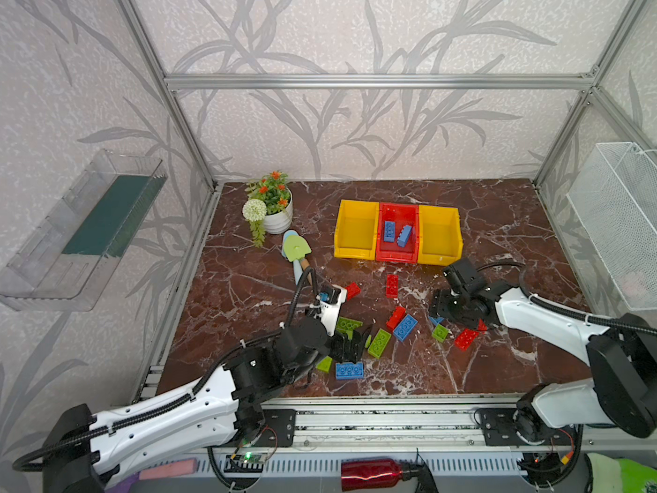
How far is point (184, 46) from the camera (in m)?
0.902
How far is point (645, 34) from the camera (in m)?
0.817
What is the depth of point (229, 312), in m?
0.922
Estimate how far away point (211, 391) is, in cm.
51.7
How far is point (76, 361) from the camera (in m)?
0.696
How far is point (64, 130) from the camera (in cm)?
66.5
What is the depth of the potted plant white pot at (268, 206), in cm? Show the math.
Physical size: about 17.5 cm
Edges: (259, 179), (278, 234)
Size in pixels = sqrt((278 - 259)^2 + (234 - 179)^2) = 58 px
Focal length: about 340 px
Distance = focal length * physical size / size in pixels = 340 * 17.5 / 58 = 102.6 cm
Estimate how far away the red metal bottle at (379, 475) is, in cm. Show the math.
Physical size: about 15.0 cm
Edges: (341, 475), (417, 475)
Size in pixels = 417 - 341 = 76 px
Distance = focal length * physical size / size in pixels = 340 * 15.0 / 76 = 67.1 cm
